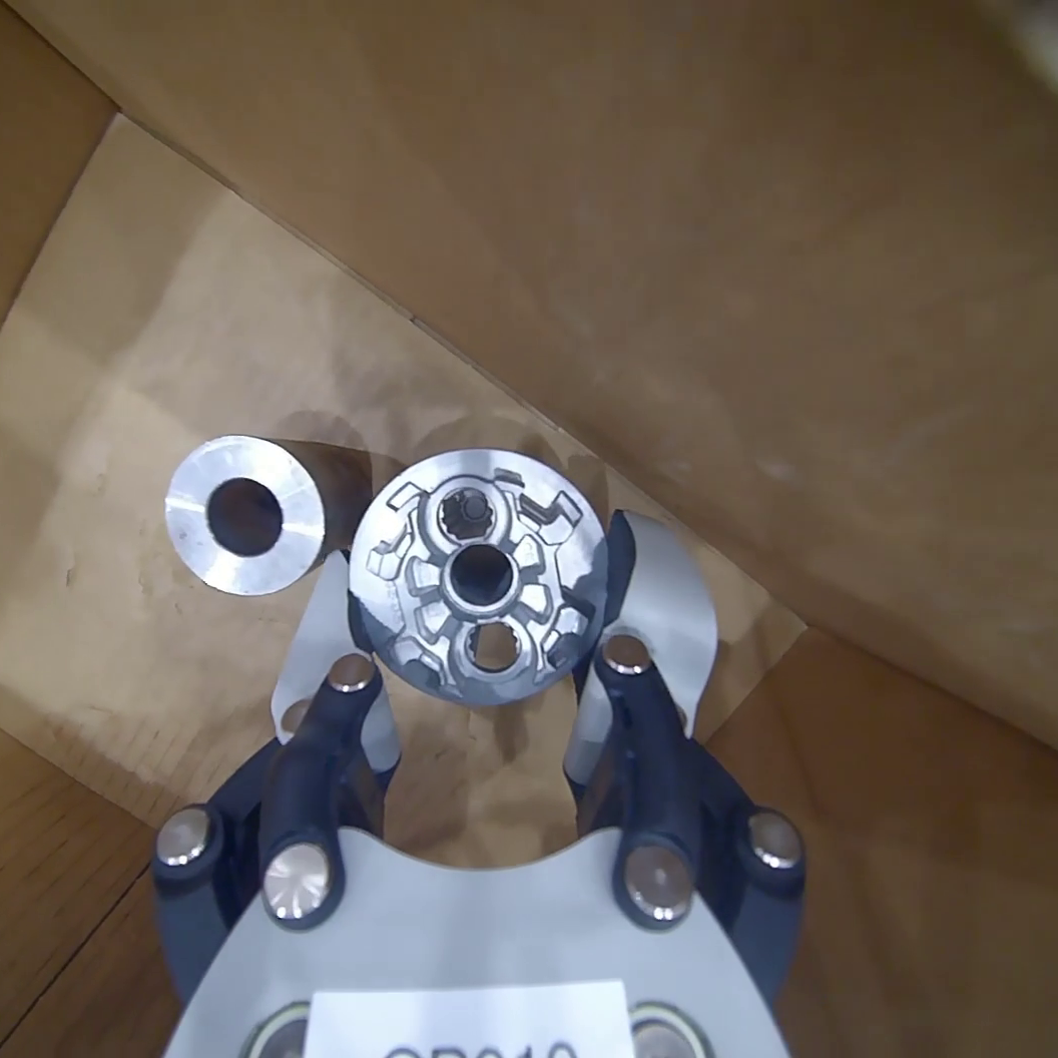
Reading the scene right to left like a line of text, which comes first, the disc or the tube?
the disc
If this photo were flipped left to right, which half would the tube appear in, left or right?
right
